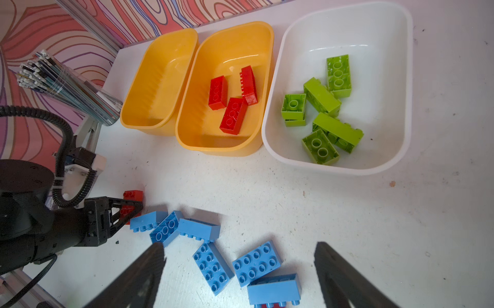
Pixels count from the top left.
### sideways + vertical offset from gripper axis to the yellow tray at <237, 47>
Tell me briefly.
The gripper should go 0.5 centimetres right and 10.9 centimetres up.

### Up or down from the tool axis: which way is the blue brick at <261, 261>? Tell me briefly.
The gripper should go down.

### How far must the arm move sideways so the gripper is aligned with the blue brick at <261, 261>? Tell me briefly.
Approximately 3.5 centimetres right.

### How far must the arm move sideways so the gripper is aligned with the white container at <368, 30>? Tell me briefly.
Approximately 21.2 centimetres right.

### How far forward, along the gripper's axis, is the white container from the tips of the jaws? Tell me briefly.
Still 26.5 centimetres.

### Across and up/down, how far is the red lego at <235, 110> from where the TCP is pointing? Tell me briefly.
0.0 centimetres right and 0.7 centimetres up, roughly.

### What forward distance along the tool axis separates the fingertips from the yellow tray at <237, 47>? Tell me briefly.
The yellow tray at <237, 47>: 36.8 centimetres.

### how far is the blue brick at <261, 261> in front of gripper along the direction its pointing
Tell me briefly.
8.8 centimetres forward.

